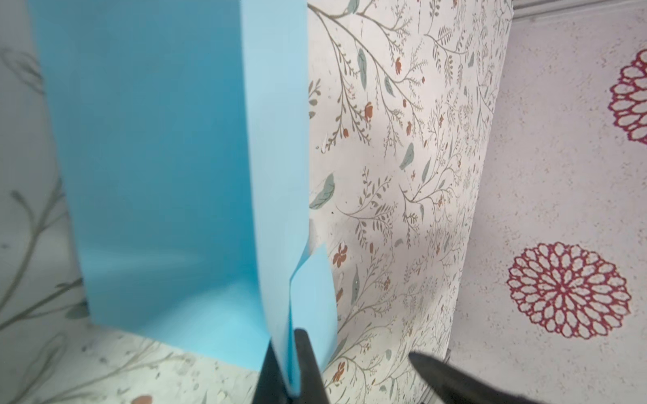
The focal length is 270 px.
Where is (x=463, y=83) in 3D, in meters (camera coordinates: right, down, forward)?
(0.181, -0.148, 0.378)

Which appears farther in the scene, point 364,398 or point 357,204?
point 364,398

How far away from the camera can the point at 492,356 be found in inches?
26.57

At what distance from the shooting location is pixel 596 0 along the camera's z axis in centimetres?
56.7

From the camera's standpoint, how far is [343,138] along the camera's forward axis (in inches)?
6.65

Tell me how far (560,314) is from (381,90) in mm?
660

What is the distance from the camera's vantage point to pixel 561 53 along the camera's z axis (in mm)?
605

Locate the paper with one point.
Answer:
(161,151)

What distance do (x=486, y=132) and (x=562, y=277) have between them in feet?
1.015

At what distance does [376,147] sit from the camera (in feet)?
0.677

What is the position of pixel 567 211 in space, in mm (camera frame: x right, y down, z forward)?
(479, 16, 606)

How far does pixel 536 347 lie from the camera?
634 mm

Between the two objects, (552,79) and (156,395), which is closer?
(156,395)

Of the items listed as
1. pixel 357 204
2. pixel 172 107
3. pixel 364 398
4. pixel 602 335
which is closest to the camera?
pixel 172 107

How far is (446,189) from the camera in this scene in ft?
1.320

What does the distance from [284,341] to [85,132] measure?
0.263ft

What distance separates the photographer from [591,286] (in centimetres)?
59.1

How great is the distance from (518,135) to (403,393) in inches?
21.78
